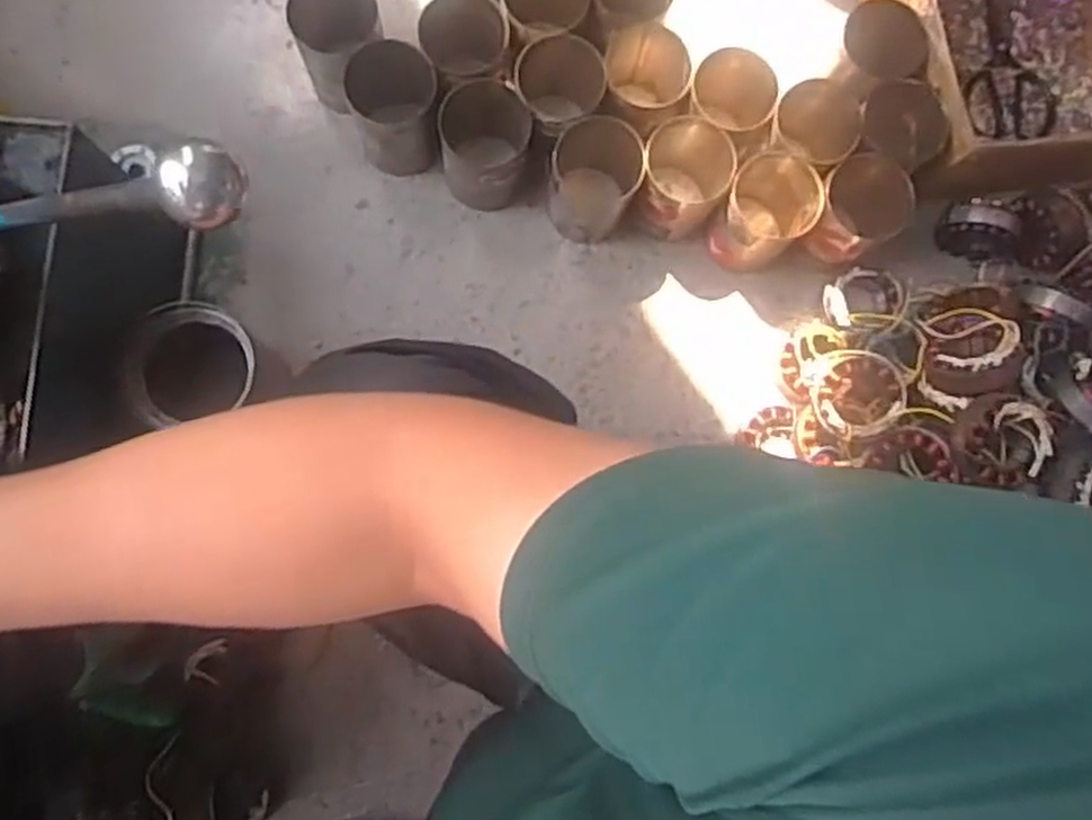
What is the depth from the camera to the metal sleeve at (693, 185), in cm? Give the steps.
Edges: (682, 115), (682, 239)
Physical size across the view ≈ 13.6 cm
Size in the image = 239 - 115 = 124 px
Focal length ≈ 850 px
Depth = focal length · physical size / size in the image = 850 · 13.6 / 124 = 93.2 cm
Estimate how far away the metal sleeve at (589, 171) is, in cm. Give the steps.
Edges: (595, 114), (595, 243)
Physical size across the view ≈ 13.9 cm
Size in the image = 243 - 114 = 129 px
Depth = focal length · physical size / size in the image = 850 · 13.9 / 129 = 91.6 cm
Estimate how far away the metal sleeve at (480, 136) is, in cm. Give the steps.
Edges: (485, 78), (485, 211)
Physical size across the view ≈ 14.2 cm
Size in the image = 211 - 78 = 133 px
Depth = focal length · physical size / size in the image = 850 · 14.2 / 133 = 90.8 cm
